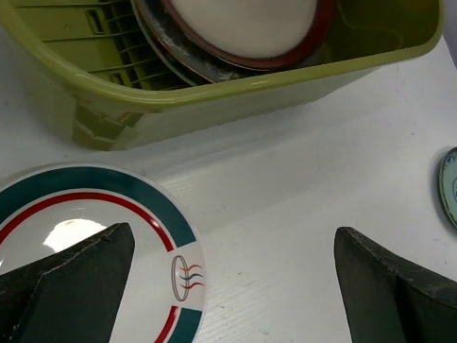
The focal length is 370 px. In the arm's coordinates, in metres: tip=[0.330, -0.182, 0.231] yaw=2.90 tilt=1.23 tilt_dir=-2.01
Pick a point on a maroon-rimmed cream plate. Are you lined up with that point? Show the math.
Maroon-rimmed cream plate: at (313, 38)
Where the gripper would land, going straight down: (122, 271)
Error right in the image ≈ 0.146 m
Error up in the image ≈ 0.233 m
Image right, in the arm's axes = (cos(yaw), sin(yaw)) = (cos(2.90), sin(2.90)) = (-0.971, 0.239)
Image up, in the arm's axes = (-sin(yaw), cos(yaw)) = (-0.239, -0.971)
Move = error right × image right + error up × image up = 0.146 × (-0.971, 0.239) + 0.233 × (-0.239, -0.971) = (-0.197, -0.191) m
New position = tip + move = (0.330, -0.182) + (-0.197, -0.191) = (0.133, -0.373) m
Length of the move = √((-0.197)² + (-0.191)²) = 0.274 m
Lined up (within 0.02 m)? 0.274 ≥ 0.02, so no
